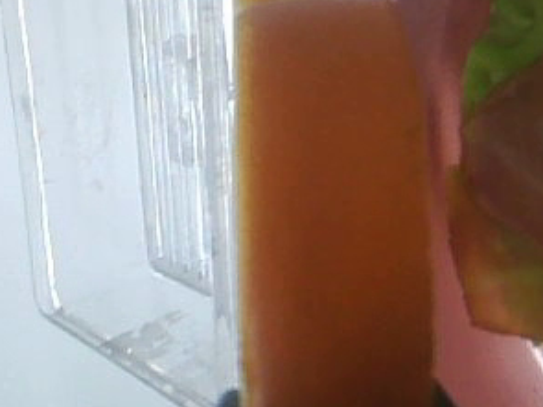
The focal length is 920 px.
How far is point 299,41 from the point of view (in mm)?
87

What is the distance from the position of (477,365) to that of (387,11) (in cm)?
17.0

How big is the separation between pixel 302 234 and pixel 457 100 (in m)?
0.152

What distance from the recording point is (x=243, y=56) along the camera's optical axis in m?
0.088

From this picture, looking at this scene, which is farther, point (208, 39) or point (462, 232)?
point (208, 39)

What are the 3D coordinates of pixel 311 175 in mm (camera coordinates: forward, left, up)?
(83, -4, 2)

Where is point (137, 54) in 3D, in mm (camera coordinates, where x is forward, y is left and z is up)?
(381, 55, 61)

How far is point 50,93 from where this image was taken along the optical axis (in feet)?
1.243

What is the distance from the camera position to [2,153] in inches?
20.39

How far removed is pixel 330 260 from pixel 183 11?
28.1 centimetres

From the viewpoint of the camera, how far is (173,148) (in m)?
0.375

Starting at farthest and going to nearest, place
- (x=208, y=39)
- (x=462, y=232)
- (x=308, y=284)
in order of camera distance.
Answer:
1. (x=208, y=39)
2. (x=462, y=232)
3. (x=308, y=284)

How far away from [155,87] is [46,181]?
5.9cm

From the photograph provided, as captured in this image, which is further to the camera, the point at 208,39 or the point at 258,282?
the point at 208,39

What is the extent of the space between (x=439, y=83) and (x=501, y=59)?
0.028 metres

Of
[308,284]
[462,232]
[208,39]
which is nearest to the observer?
[308,284]

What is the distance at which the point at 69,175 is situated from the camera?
0.389 meters

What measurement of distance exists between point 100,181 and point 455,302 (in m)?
0.209

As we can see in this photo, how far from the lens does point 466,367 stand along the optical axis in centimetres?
24.3

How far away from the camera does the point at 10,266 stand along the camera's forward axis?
1.790 ft

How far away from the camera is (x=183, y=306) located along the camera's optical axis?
39.1cm

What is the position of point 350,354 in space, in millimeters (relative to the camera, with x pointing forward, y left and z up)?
(84, -7, -14)
